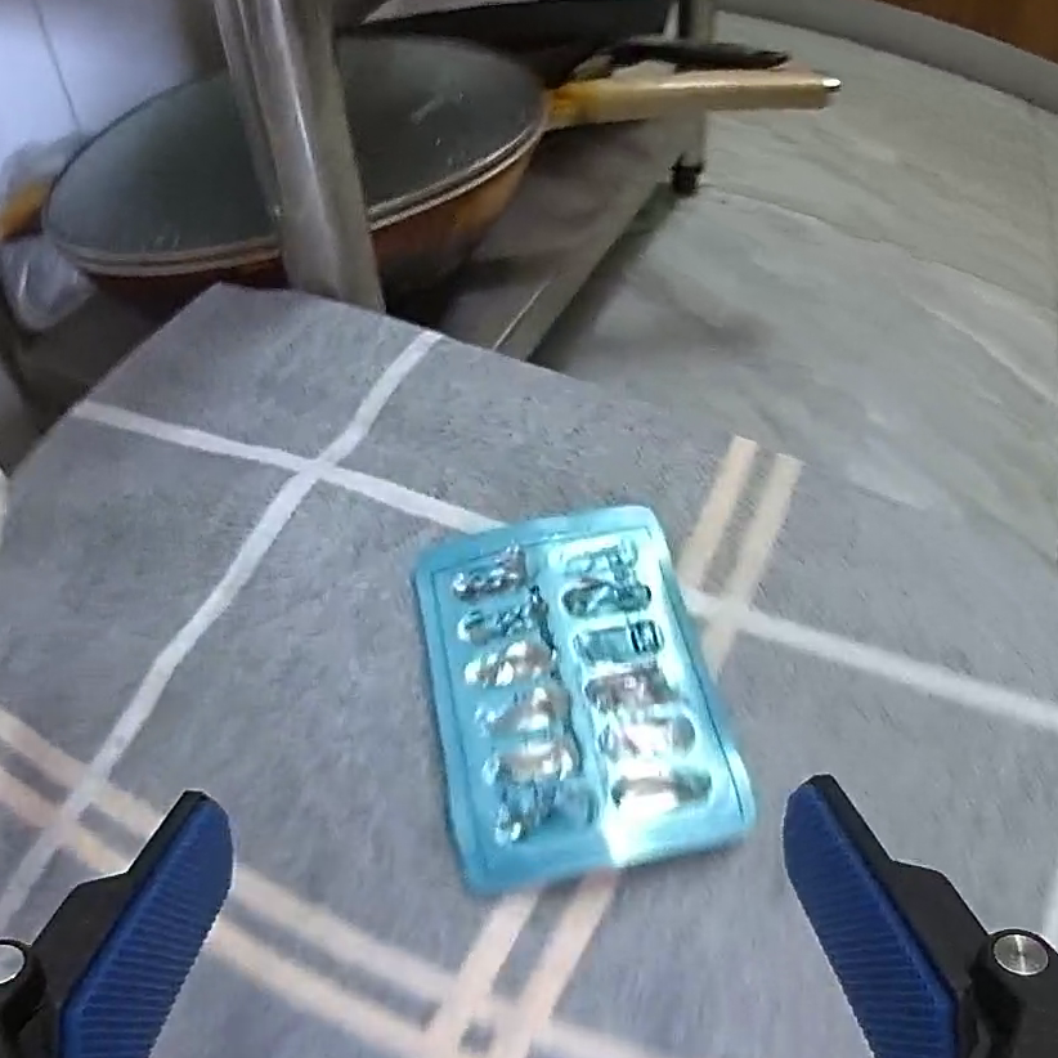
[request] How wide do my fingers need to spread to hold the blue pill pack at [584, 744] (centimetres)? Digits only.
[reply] 6.7
